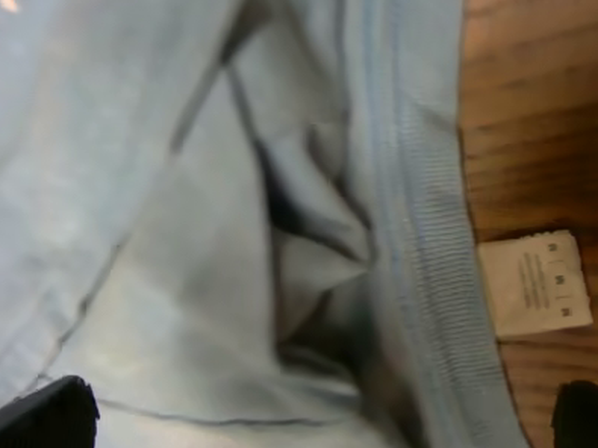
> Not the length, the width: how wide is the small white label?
Around 24mm
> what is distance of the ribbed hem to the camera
Around 134mm
